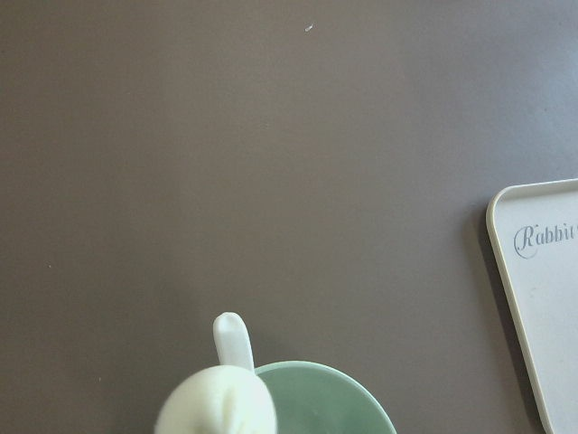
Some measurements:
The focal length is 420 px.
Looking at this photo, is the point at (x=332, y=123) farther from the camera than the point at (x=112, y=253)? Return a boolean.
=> true
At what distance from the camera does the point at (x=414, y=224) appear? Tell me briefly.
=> It's about 0.343m away.
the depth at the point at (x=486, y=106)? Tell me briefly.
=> 0.399m from the camera.
